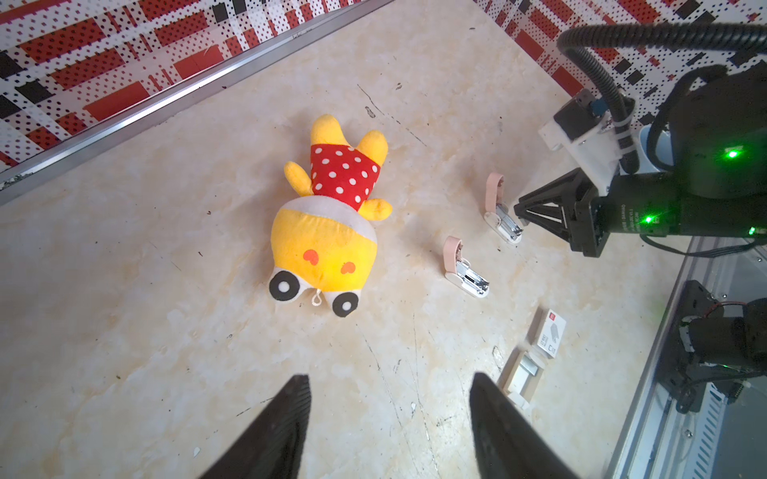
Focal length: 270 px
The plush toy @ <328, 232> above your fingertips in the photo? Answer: Yes.
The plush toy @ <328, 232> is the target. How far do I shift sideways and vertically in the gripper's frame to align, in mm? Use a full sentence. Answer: To center the plush toy @ <328, 232> on the tool axis, the gripper moves 58 mm to the left and 31 mm down.
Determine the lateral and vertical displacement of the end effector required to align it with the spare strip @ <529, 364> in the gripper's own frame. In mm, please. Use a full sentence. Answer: To line the gripper up with the spare strip @ <529, 364> in its own frame, it should move 193 mm to the right and 219 mm down.
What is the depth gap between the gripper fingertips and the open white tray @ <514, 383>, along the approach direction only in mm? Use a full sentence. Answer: The open white tray @ <514, 383> lies ahead of the gripper tips, along the gripper axis, by 169 mm.
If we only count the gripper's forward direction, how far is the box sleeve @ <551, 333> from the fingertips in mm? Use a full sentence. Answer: For the fingertips to be even with the box sleeve @ <551, 333>, the arm must advance 212 mm.
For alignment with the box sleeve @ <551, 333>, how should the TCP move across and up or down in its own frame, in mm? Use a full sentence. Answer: To line the gripper up with the box sleeve @ <551, 333> in its own frame, it should move 227 mm to the right and 190 mm down.
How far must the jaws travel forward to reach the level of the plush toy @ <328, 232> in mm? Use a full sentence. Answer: The fingertips would draw even with the plush toy @ <328, 232> after a forward move of 185 mm.
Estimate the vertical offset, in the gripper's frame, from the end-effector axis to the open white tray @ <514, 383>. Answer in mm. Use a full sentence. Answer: The gripper's vertical error to the open white tray @ <514, 383>, expressed in its own frame, is 228 mm down.
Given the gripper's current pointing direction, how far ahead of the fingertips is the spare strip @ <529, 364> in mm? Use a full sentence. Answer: Only counting the approach direction, the spare strip @ <529, 364> is forward of the fingertip plane by 189 mm.
